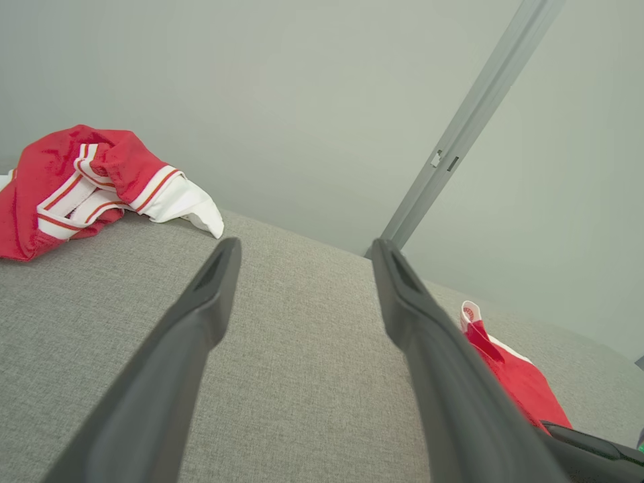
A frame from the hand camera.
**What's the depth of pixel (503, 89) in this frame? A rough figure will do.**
Around 0.61 m.

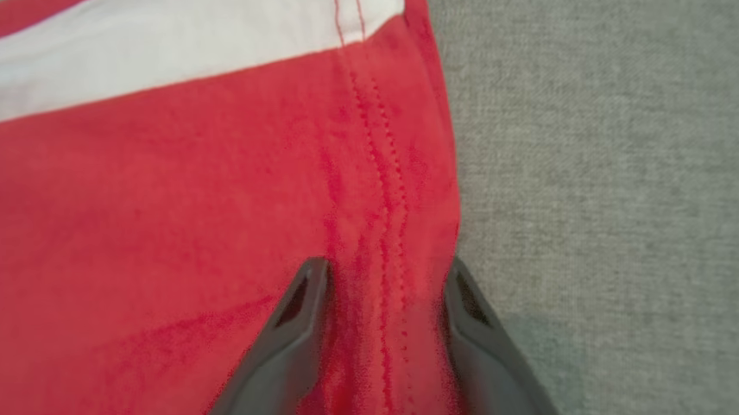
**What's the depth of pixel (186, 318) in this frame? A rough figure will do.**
Around 0.10 m.

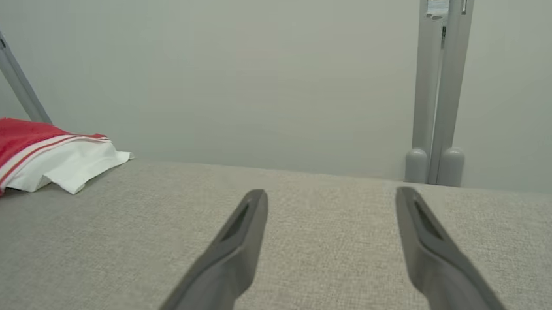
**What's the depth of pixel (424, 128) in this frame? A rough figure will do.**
Around 0.51 m.

